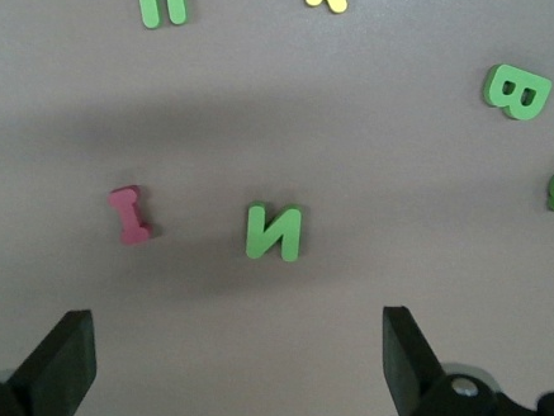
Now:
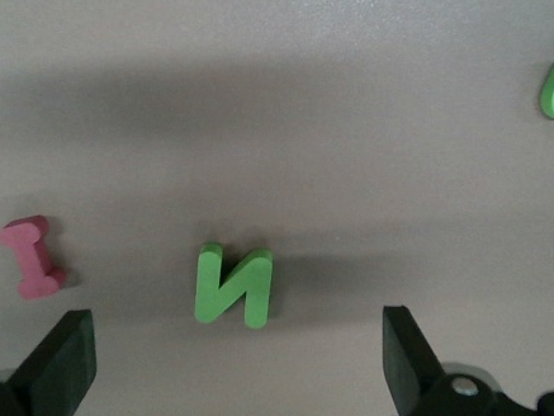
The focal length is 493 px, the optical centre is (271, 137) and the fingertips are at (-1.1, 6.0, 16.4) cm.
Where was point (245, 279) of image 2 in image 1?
[281, 226]
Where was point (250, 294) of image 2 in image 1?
[285, 237]
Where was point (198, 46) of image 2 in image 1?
[247, 63]
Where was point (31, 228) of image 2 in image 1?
[130, 193]
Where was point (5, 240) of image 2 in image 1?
[111, 202]
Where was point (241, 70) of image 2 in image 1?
[276, 79]
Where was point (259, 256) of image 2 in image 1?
[291, 208]
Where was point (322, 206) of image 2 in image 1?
[334, 172]
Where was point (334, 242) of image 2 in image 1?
[343, 199]
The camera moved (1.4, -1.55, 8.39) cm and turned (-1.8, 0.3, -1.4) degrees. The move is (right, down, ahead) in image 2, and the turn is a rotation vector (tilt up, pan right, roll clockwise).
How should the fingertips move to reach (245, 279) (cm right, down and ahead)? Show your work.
Match in image 1: (281, 226)
Lens distortion: small
Corrected for the turn = (281, 226) rotated by (1.8, -0.3, 1.4) degrees = (276, 210)
Disparity in y = 210 - 279 = -69 px
Pixels from centre = 210 - 137 = 73 px
Depth = (focal length × move down - pixels from centre × move ahead) / disparity = (493 × (-1.55) - 73 × 8.39) / (-69) = (-764.15 - 612.47) / (-69) = -1376.62 / (-69) = 20.0 cm
Right of the camera = (x - centre x) × depth / focal length = (245 - 271) × 20.0 / 493 = -1.1 cm
Down from the camera = (y - centre y) × depth / focal length = (279 - 137) × 20.0 / 493 = 5.8 cm
From the fingertips = (right, down, depth) - fingertips = (-1.1, 5.8, 20.0) - (-1.1, 6.0, 16.4) = (0.0, -0.2, 3.6) cm
Is that point where the fingertips would close? no
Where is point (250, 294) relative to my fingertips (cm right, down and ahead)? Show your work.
Match in image 1: (285, 237)
Lens distortion: small
Corrected for the turn = (285, 237) rotated by (1.8, -0.3, 1.4) degrees = (280, 221)
Disparity in y = 221 - 294 = -73 px
Pixels from centre = 221 - 137 = 84 px
Depth = (focal length × move down - pixels from centre × move ahead) / disparity = (493 × (-1.55) - 84 × 8.39) / (-73) = (-764.15 - 704.76) / (-73) = -1468.91 / (-73) = 20.1 cm
Right of the camera = (x - centre x) × depth / focal length = (250 - 271) × 20.1 / 493 = -0.9 cm
Down from the camera = (y - centre y) × depth / focal length = (294 - 137) × 20.1 / 493 = 6.4 cm
From the fingertips = (right, down, depth) - fingertips = (-0.9, 6.4, 20.1) - (-1.1, 6.0, 16.4) = (0.2, 0.4, 3.7) cm
Is that point where the fingertips would close? no
